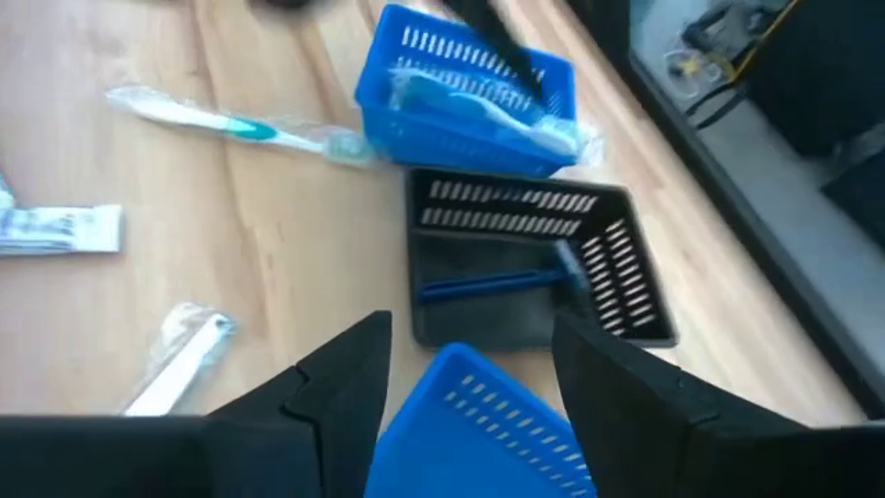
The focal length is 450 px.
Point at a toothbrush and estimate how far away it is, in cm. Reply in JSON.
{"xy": [346, 150], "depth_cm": 32.7}
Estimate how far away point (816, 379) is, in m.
0.335
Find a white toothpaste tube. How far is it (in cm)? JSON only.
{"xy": [42, 230], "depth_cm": 23.4}
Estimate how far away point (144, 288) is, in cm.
24.5
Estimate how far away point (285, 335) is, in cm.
25.2
